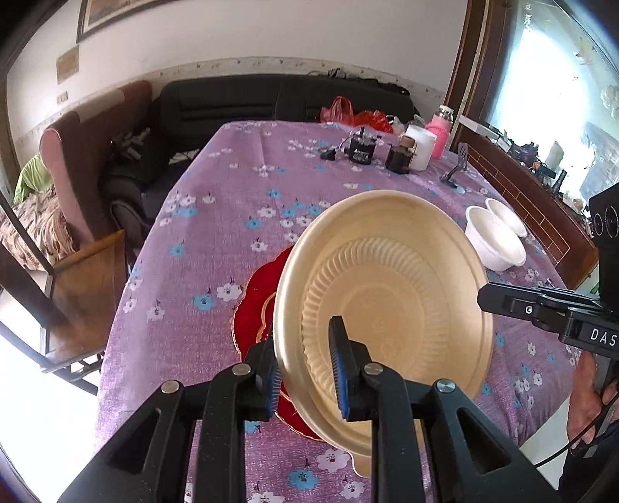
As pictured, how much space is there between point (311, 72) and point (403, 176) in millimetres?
1412

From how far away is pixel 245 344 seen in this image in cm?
17.7

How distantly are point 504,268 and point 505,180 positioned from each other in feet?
3.480

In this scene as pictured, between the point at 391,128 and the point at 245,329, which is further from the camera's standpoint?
the point at 391,128

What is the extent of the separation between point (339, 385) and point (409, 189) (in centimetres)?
49.3

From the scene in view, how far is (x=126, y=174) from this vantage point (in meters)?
0.877

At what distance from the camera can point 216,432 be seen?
0.157ft

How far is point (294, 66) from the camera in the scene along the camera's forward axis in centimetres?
126.1

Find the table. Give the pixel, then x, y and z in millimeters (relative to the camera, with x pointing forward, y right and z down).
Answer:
[216, 217], at (326, -135, -65)

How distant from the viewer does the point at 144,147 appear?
0.989 meters

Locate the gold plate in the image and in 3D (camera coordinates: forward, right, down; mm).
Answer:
[387, 310], at (149, 52, 32)

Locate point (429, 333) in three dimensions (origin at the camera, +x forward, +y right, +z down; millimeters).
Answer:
(147, 85, 51)

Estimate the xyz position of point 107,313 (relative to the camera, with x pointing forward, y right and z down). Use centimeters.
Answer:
(45.3, -53.5, 13.9)

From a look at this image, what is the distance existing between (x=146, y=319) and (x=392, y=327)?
237mm

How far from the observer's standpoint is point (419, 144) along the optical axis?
503mm

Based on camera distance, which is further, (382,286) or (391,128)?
(391,128)

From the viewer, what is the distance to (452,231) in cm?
13.7

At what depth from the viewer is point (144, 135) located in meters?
1.071

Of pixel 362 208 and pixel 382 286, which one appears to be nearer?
pixel 362 208
